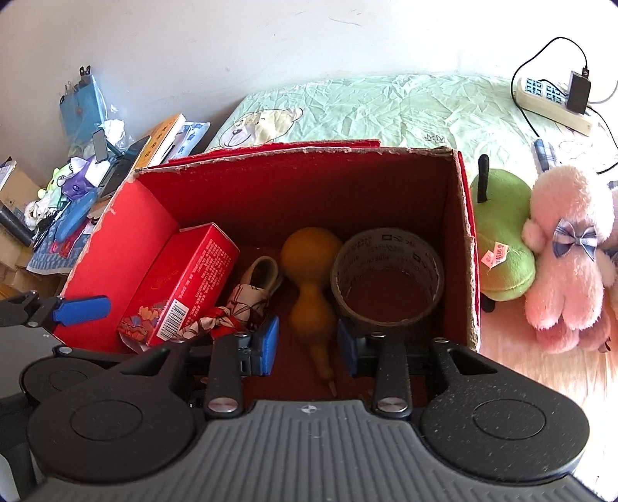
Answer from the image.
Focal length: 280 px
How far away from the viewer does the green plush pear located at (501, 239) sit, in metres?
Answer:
about 0.147 metres
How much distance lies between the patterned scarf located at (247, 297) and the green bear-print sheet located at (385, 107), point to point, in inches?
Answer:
about 12.8 inches
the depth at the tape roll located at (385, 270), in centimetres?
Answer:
about 22.5 centimetres
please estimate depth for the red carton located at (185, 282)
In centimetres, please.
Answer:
about 20.6 centimetres
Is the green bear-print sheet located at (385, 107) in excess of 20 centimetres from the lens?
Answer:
yes
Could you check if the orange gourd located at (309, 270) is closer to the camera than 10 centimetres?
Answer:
no
